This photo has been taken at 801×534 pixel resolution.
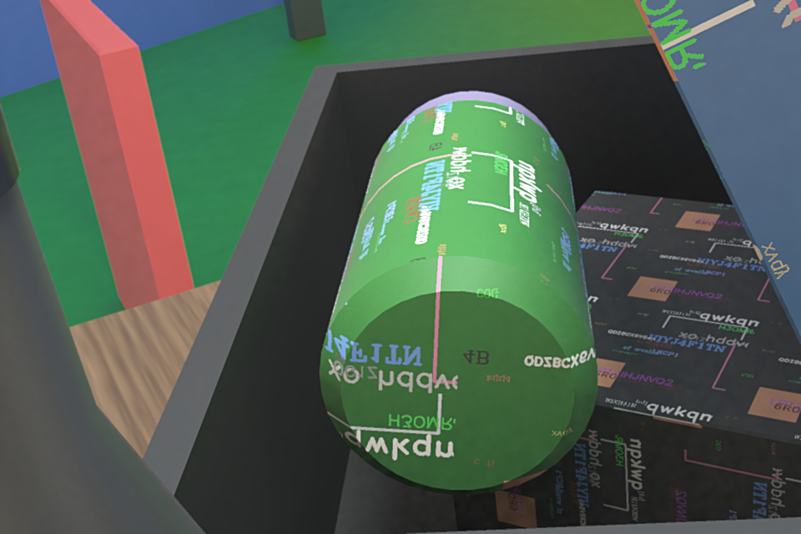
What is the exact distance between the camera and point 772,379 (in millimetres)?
327

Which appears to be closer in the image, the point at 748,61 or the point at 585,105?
the point at 748,61

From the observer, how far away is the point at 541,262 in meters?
0.279

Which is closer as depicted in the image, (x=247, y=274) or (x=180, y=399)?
(x=180, y=399)

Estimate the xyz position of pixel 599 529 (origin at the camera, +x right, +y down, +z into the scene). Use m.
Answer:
(0.036, 0.048, 0.211)

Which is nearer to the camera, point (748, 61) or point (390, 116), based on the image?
point (748, 61)

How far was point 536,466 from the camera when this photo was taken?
28.5 centimetres

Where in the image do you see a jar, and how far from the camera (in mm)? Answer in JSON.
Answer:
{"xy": [463, 304], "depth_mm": 266}

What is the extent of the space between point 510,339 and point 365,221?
0.071 meters

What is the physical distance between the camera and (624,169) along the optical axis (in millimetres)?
478

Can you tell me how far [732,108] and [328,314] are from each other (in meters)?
0.217

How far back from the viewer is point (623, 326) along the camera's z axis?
361 mm

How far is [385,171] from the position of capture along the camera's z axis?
0.346 metres

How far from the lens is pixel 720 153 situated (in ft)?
0.741

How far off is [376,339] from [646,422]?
9.3cm

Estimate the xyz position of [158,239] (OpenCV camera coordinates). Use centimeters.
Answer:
(-34.0, -3.9, 163.5)

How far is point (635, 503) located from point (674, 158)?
0.599ft

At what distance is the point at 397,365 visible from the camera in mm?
275
